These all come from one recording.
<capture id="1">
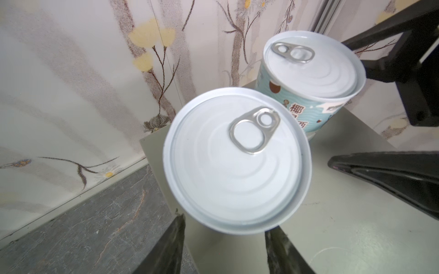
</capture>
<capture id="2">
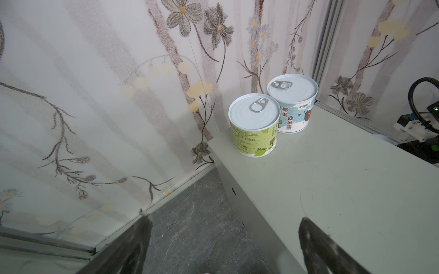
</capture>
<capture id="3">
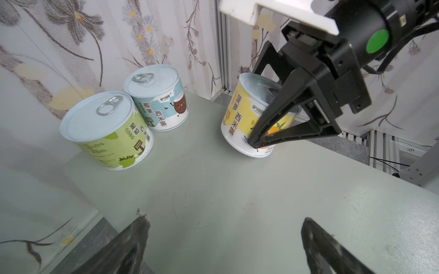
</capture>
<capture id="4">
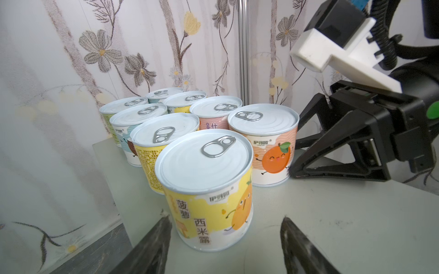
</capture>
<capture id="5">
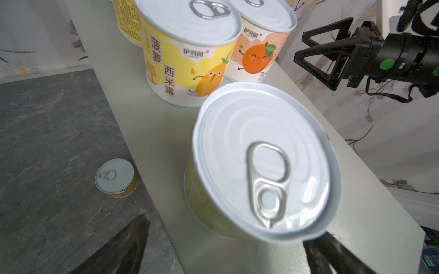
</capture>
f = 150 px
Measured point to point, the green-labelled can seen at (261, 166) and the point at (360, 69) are 254 millimeters apart.
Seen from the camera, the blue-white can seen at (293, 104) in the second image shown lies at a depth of 222 millimeters.
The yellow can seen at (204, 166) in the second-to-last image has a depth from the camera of 110 millimeters.
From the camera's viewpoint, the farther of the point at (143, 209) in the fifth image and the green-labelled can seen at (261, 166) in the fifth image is the point at (143, 209) in the fifth image.
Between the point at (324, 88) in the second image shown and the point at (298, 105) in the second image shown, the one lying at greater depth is the point at (324, 88) in the second image shown.
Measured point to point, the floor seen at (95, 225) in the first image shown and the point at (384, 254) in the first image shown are 572 millimeters apart.
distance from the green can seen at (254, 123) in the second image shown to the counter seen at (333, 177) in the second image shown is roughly 126 millimeters
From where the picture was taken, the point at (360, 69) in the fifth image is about 219 millimeters away.
